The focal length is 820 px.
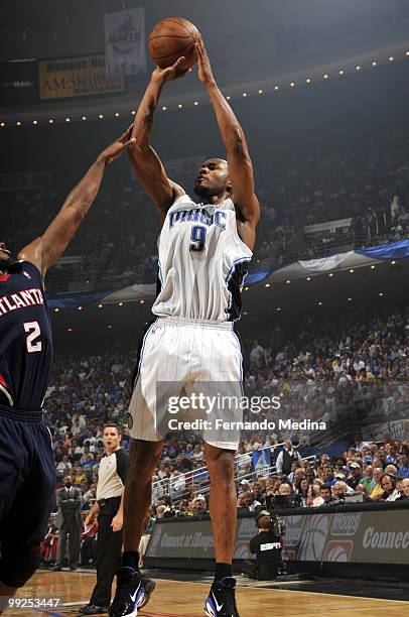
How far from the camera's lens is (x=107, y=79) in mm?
28328

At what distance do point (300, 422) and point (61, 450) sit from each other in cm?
1037

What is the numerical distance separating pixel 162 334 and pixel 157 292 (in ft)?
0.95

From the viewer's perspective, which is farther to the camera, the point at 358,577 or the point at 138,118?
the point at 358,577

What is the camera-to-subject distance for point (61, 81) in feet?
96.2

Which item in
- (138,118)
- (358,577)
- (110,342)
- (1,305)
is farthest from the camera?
(110,342)

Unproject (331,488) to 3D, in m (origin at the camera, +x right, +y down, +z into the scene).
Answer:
(1.67, 2.36, 10.73)

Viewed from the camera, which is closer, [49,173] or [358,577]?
[358,577]

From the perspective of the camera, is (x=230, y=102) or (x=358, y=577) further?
(x=230, y=102)

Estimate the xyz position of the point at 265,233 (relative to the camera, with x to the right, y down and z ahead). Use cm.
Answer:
(184, -226, 2466)

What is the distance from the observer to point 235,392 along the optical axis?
420cm

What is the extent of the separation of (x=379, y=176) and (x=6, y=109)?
13744 millimetres

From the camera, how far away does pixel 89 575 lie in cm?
1269

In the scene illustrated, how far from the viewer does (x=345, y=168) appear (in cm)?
2505

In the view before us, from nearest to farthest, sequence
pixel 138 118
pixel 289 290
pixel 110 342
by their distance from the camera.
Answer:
1. pixel 138 118
2. pixel 289 290
3. pixel 110 342

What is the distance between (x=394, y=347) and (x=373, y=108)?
10.1 metres

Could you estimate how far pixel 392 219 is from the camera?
21.6 metres

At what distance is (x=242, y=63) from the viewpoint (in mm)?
28016

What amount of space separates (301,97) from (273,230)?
5.87 meters

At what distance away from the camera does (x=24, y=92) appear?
29484 mm

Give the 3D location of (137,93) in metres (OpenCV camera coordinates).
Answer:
(-2.33, -7.47, 28.42)

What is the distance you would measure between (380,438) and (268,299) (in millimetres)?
14446

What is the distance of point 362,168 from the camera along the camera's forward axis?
80.8 ft
